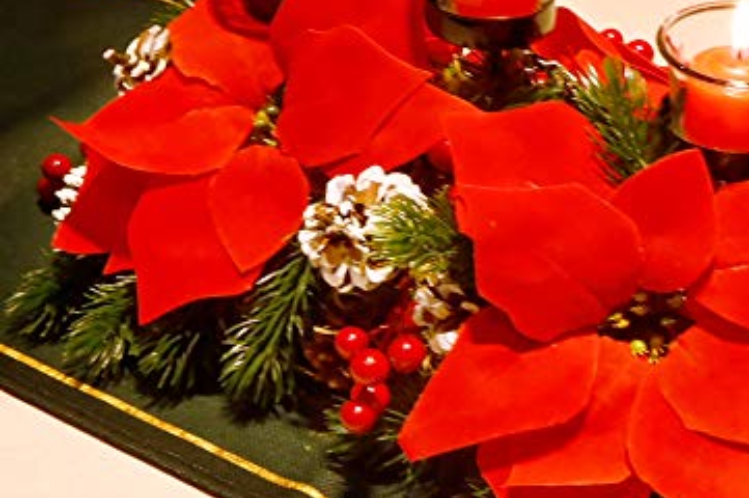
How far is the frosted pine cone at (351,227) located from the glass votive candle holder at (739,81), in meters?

0.153 meters.

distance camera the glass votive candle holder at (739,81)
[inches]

28.4 inches.

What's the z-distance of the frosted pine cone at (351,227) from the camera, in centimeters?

73.8 centimeters.

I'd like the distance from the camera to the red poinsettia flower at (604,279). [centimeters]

70.2 centimeters.

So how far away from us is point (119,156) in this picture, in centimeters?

78.7 centimeters.

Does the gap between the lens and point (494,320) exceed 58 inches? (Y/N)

N.

